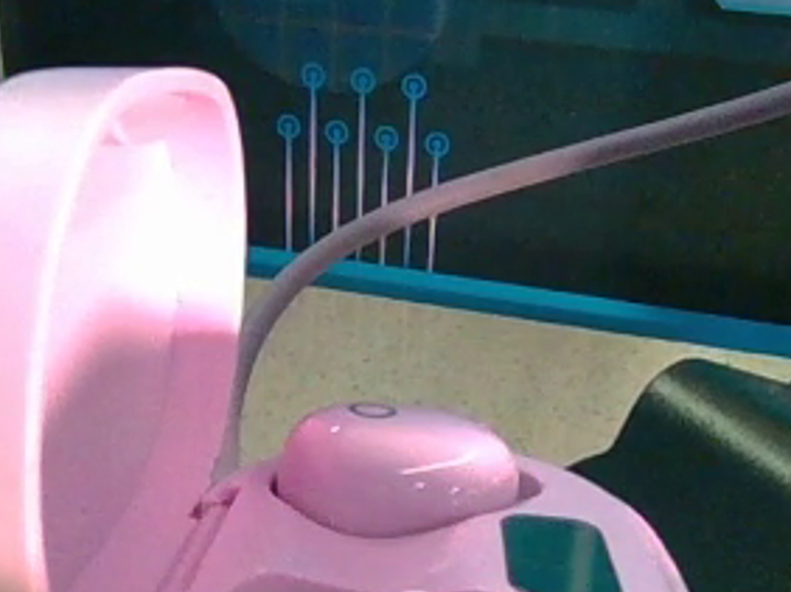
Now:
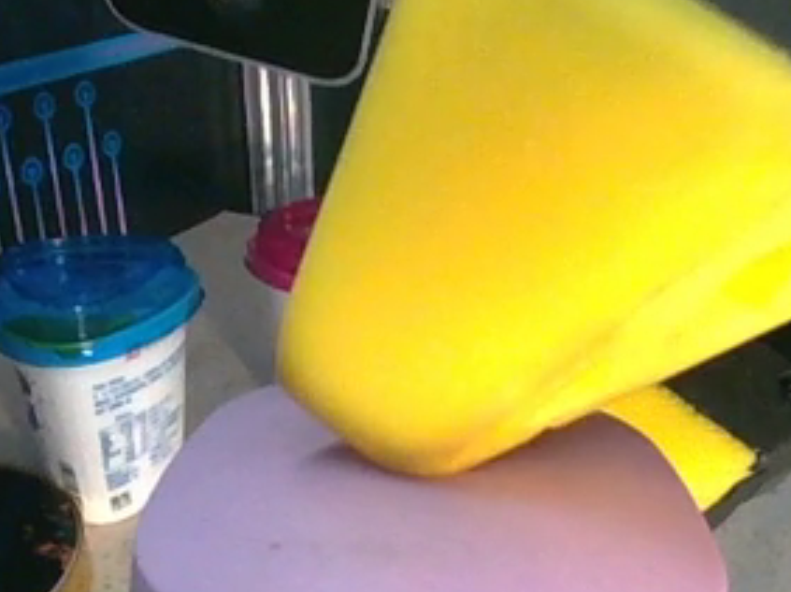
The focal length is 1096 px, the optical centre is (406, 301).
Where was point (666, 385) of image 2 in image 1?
out of view
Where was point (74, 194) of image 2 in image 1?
out of view
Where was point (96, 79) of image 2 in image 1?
out of view
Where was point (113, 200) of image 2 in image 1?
out of view
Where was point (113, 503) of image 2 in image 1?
out of view
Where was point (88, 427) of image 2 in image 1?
out of view
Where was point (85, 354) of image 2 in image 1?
out of view
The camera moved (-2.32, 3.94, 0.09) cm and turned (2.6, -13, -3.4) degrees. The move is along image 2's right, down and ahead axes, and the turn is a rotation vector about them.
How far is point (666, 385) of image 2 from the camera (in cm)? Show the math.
Same point in image 1: out of view, so can't triangulate
Depth ≈ 13.9 cm
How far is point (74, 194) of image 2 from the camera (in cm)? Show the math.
Same point in image 1: out of view, so can't triangulate
Depth ≈ 74.1 cm
